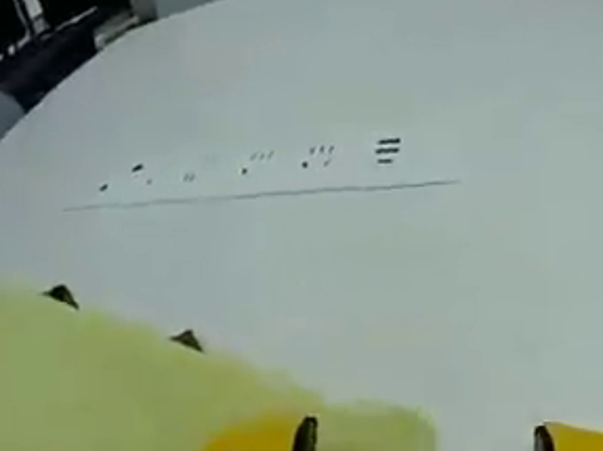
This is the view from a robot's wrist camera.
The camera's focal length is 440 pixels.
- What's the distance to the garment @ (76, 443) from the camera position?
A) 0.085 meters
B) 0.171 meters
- B) 0.171 meters
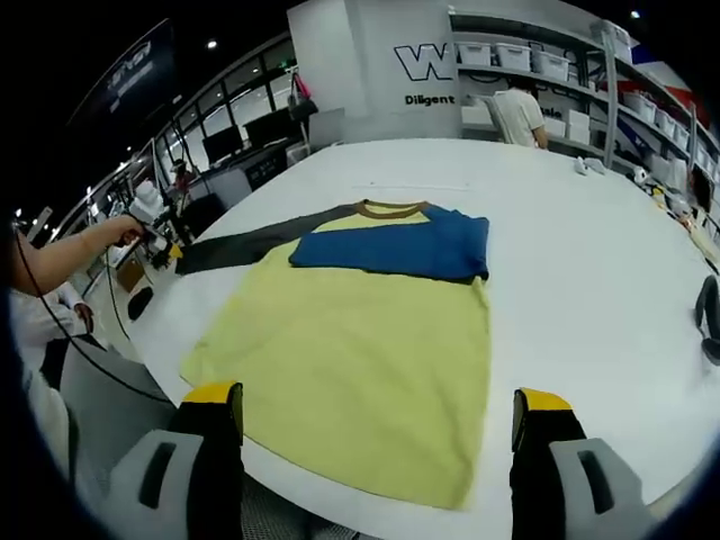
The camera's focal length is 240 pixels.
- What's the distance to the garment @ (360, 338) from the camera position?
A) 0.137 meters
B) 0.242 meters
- B) 0.242 meters
